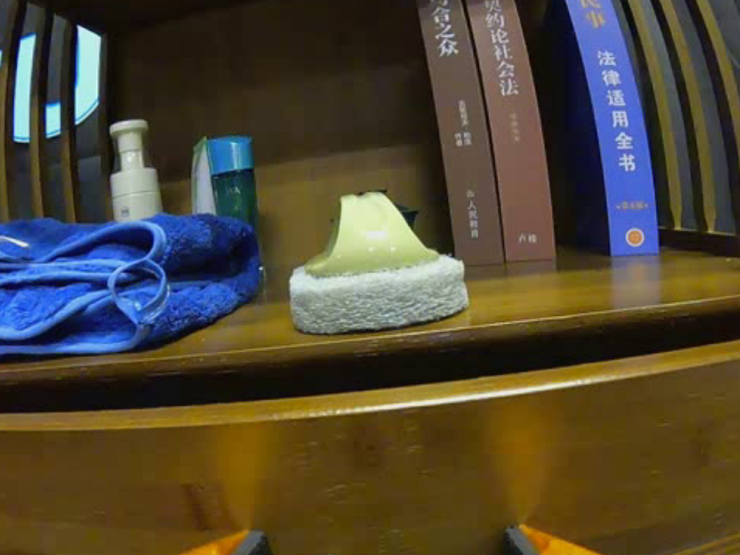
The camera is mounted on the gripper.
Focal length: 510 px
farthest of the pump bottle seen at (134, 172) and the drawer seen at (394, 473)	The pump bottle
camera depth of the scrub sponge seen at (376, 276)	185 mm
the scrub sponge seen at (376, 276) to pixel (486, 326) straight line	45 mm
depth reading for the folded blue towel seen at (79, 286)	204 mm
